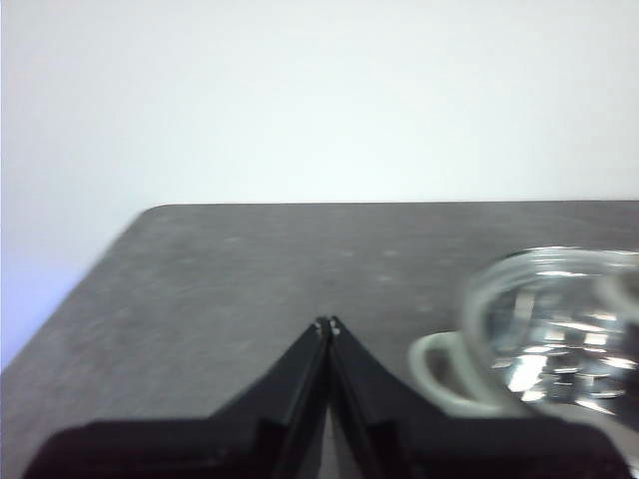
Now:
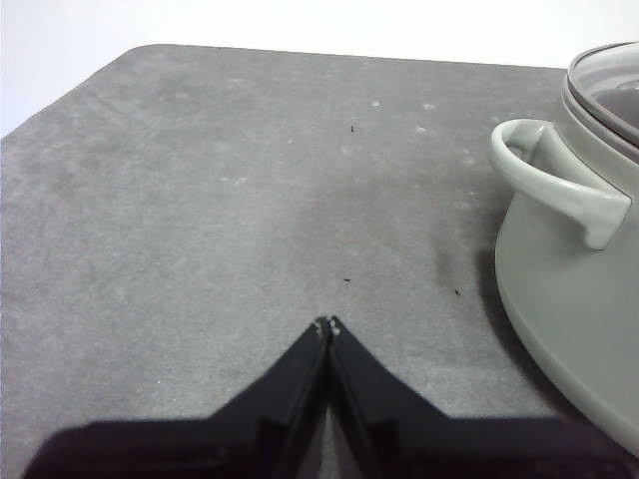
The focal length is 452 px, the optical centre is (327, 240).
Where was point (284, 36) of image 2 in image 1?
[268, 192]
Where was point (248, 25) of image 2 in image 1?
[238, 186]
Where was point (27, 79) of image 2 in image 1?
[50, 240]
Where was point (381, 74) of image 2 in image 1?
[351, 221]
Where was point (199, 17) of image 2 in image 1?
[197, 183]
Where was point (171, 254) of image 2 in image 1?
hidden
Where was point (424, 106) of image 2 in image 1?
[386, 252]
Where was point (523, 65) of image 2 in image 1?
[469, 199]
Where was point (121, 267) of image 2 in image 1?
hidden
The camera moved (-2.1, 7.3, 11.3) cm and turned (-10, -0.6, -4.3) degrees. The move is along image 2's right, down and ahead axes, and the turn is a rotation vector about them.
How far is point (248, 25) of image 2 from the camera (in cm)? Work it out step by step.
Same point in image 1: (238, 186)
Lens distortion: small
With the camera's turn undone = (238, 186) rotated by (10, 0.6, 4.3) degrees = (247, 97)
Shift in y = 97 − 25 = 72 px
Pixels from centre = 97 − 240 = -143 px
Depth = (focal length × move down − pixels from centre × move ahead) / shift = (452 × 7.3 − (-143) × 11.3) / 72 = (3299.6 − (-1615.9)) / 72 = 4915.5 / 72 = 68.3 cm
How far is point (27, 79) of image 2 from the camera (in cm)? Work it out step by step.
Same point in image 1: (50, 240)
Lens distortion: small
With the camera's turn undone = (50, 240) rotated by (10, 0.6, 4.3) degrees = (55, 140)
Shift in y = 140 − 79 = 61 px
Pixels from centre = 140 − 240 = -100 px
Depth = (focal length × move down − pixels from centre × move ahead) / shift = (452 × 7.3 − (-100) × 11.3) / 61 = (3299.6 − (-1130)) / 61 = 4429.6 / 61 = 72.6 cm
